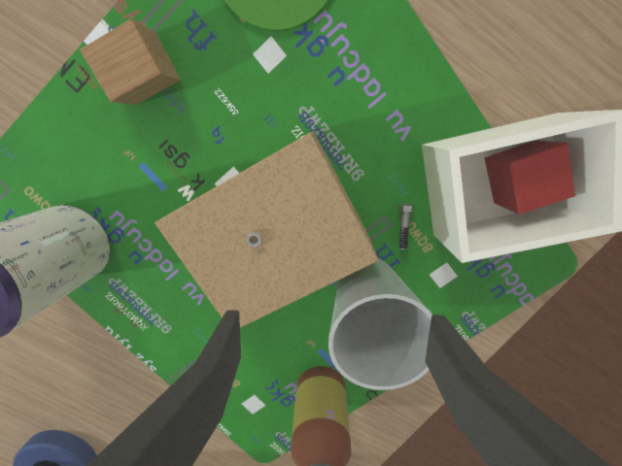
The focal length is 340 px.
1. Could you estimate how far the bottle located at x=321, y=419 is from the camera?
29.7 centimeters
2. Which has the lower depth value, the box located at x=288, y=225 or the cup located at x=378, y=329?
The box
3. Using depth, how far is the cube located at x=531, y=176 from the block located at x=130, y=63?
30.4 centimeters
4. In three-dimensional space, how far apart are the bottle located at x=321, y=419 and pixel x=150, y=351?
19.6 centimeters
